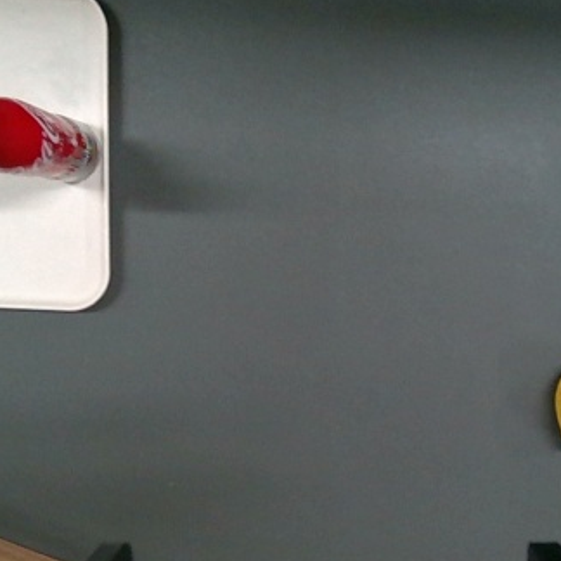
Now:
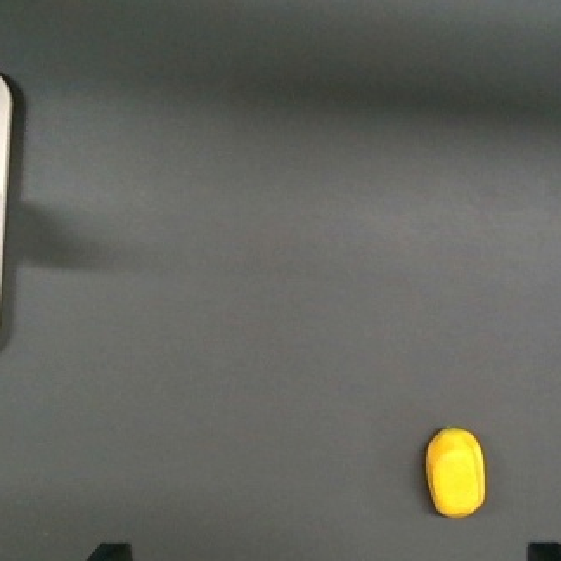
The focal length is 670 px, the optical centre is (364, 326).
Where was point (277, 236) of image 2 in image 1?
[400, 169]
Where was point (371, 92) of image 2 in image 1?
[497, 7]
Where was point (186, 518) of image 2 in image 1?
[313, 463]
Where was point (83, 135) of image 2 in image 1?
[187, 64]
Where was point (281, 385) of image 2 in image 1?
[407, 326]
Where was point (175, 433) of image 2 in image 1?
[299, 379]
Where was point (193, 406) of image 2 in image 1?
[316, 350]
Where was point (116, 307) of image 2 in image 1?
[232, 250]
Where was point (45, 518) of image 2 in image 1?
[171, 469]
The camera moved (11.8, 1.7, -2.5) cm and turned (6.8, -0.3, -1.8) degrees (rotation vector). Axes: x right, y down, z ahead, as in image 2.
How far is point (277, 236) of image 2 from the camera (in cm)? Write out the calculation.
Same point in image 1: (400, 169)
Lens distortion: small
Corrected for the turn = (400, 169) rotated by (-6.8, 0.3, 1.8) degrees = (406, 252)
Parallax in x = 406 − 277 = 129 px
Pixels from centre = 406 − 364 = 42 px
Depth = (focal length × move right − pixels from centre × move ahead) ÷ parallax = (670 × 11.8 − 42 × (-2.5)) ÷ 129 = (7906 − (-105)) ÷ 129 = 8011 ÷ 129 = 62.1 cm
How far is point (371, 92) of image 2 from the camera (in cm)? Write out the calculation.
Same point in image 1: (497, 7)
Lens distortion: small
Corrected for the turn = (497, 7) rotated by (-6.8, 0.3, 1.8) degrees = (503, 104)
Parallax in x = 503 − 371 = 132 px
Pixels from centre = 503 − 364 = 139 px
Depth = (focal length × move right − pixels from centre × move ahead) ÷ parallax = (670 × 11.8 − 139 × (-2.5)) ÷ 132 = (7906 − (-347.5)) ÷ 132 = 8253.5 ÷ 132 = 62.5 cm
